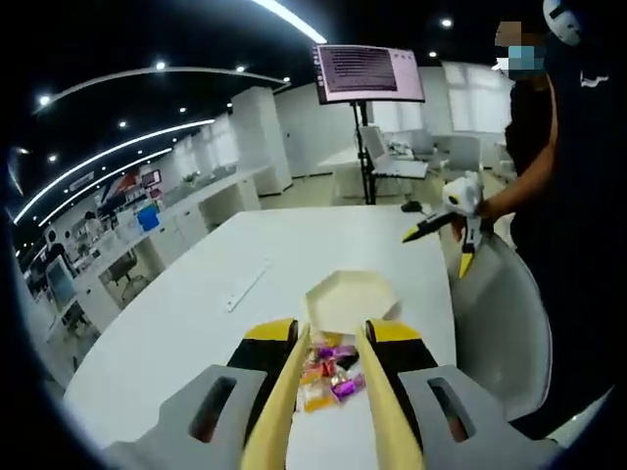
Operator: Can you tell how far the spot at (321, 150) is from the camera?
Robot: about 15.8 ft
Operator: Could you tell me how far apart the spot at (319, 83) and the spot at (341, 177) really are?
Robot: about 5.9 ft
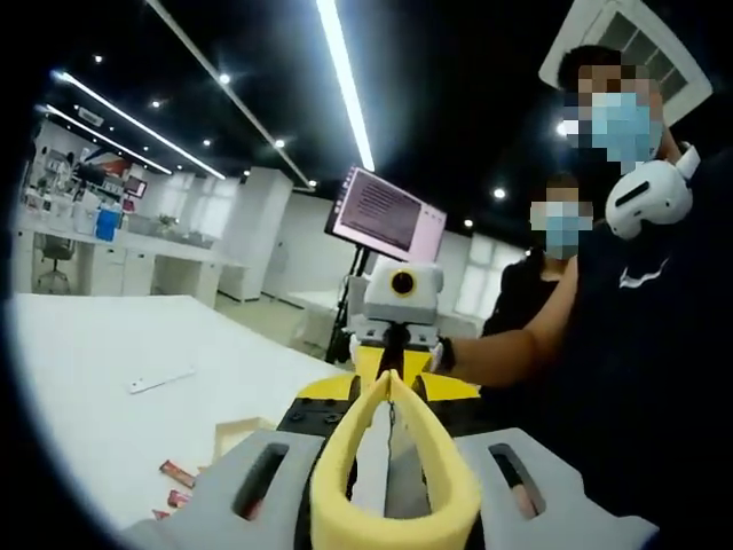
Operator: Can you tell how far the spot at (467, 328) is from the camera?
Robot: about 9.9 ft
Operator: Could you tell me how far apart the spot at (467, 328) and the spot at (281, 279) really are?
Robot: about 12.8 ft
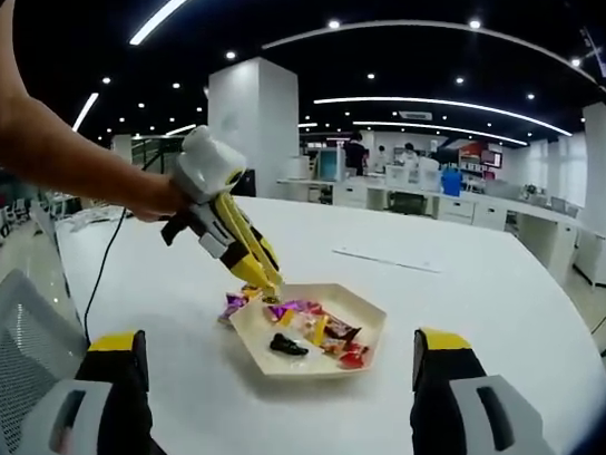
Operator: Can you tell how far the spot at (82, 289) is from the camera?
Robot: about 1.1 ft
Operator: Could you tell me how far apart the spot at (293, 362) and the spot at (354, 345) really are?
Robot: about 0.3 ft
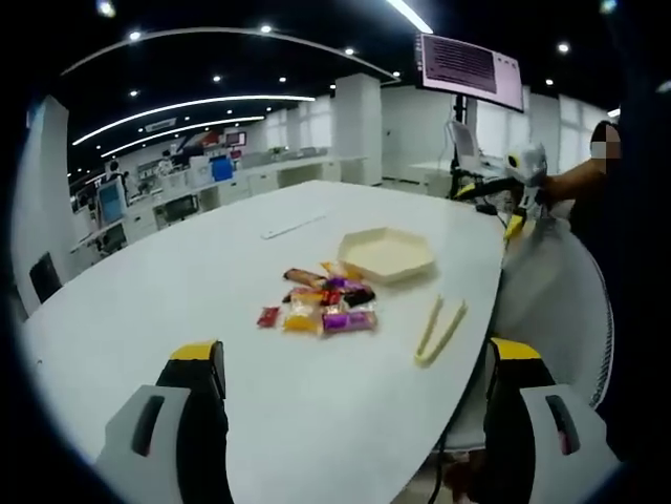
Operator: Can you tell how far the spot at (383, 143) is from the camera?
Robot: about 16.4 ft
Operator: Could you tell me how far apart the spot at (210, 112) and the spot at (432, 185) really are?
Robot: about 21.8 ft
